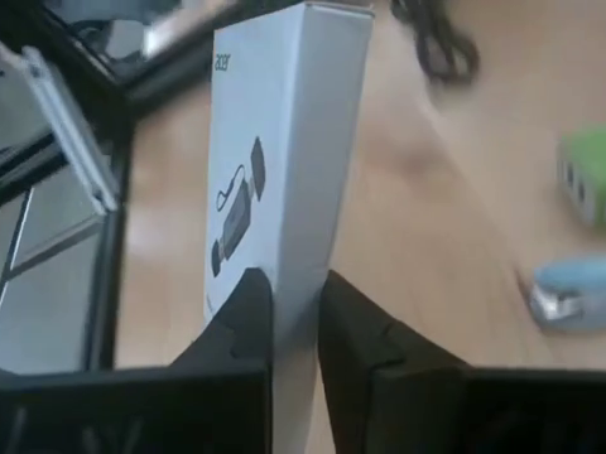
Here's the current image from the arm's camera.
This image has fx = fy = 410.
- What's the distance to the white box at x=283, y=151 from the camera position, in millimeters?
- 83 millimeters.
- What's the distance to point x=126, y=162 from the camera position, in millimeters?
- 360 millimeters.
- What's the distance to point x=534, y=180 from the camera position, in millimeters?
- 196 millimeters.
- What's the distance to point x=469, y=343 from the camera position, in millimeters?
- 173 millimeters.
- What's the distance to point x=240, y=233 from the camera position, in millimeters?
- 119 millimeters.
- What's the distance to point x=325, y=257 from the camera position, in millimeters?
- 92 millimeters.
